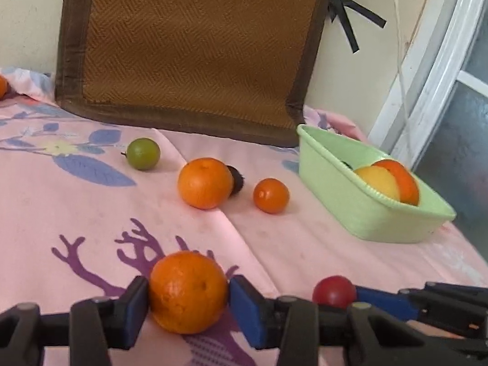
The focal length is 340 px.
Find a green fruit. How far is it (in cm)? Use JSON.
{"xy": [144, 151], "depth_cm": 26.6}
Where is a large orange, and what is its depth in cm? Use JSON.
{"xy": [189, 287], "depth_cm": 13.6}
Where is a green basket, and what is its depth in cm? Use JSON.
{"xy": [373, 217], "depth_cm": 26.9}
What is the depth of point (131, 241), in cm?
20.0
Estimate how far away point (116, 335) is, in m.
0.101
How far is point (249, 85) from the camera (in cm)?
47.8
